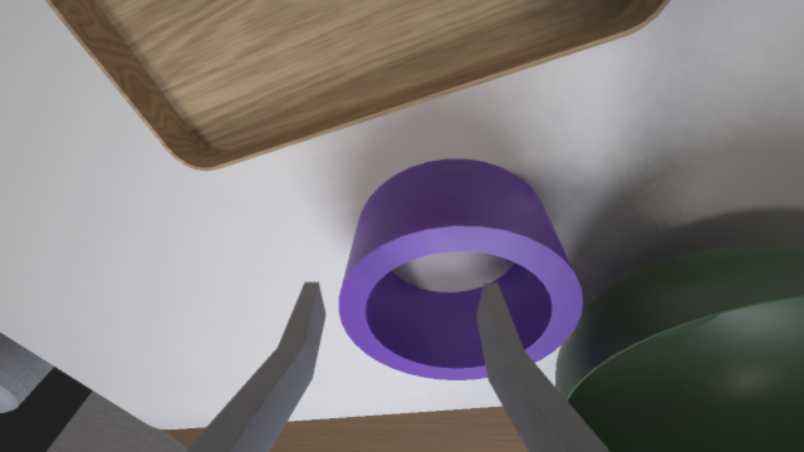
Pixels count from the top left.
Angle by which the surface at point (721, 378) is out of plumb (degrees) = 44
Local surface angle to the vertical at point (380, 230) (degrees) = 0
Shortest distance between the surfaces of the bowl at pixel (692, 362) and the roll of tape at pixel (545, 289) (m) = 0.009
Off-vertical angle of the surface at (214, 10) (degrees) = 90
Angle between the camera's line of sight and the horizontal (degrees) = 52
